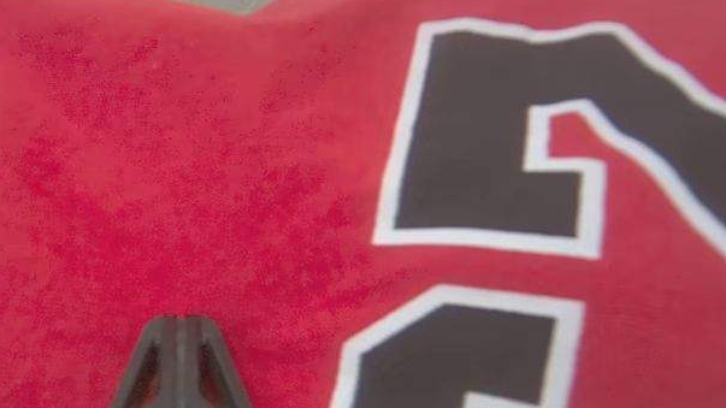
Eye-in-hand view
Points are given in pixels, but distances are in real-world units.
spatial distance point (54, 113) to point (153, 77) = 2.2 centimetres
depth of point (153, 77) = 11.8 centimetres
point (718, 378) distance to camera = 8.0 centimetres
lens-to-point (54, 113) distance = 11.4 centimetres
point (169, 368)–point (511, 3) distance = 8.4 centimetres
